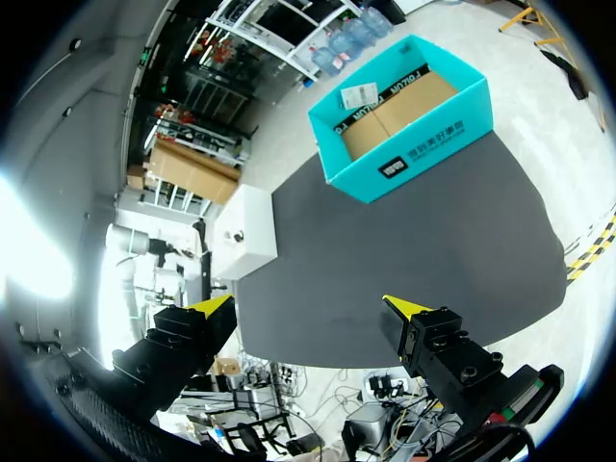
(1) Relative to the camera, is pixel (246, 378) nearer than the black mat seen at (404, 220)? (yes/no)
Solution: No
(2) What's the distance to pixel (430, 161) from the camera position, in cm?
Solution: I'd say 37.6 cm.
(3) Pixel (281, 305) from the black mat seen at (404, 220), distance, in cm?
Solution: Best guess: 50.9 cm.
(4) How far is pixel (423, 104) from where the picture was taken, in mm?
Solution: Around 413 mm.
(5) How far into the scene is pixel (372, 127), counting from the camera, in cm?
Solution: Roughly 53.5 cm.
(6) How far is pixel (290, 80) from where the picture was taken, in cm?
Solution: Around 287.8 cm.
